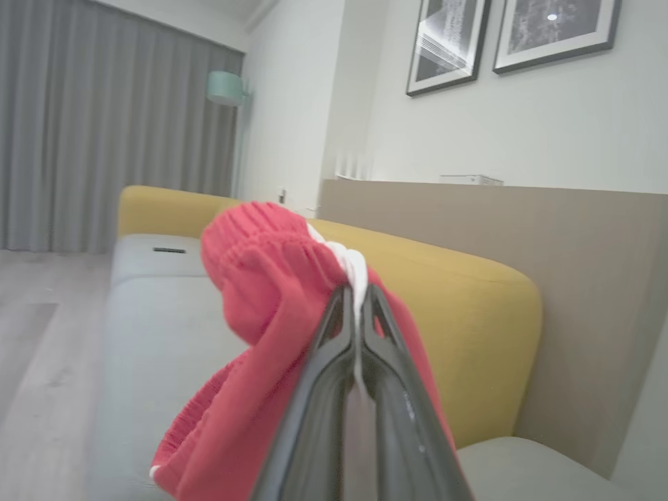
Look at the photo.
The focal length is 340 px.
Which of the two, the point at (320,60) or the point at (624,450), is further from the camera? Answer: point at (320,60)
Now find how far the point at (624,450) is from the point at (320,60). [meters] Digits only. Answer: 2.22
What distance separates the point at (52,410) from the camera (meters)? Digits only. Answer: 1.04
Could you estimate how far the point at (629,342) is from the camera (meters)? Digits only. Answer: 0.68
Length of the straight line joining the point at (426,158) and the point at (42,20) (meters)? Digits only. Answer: 3.20
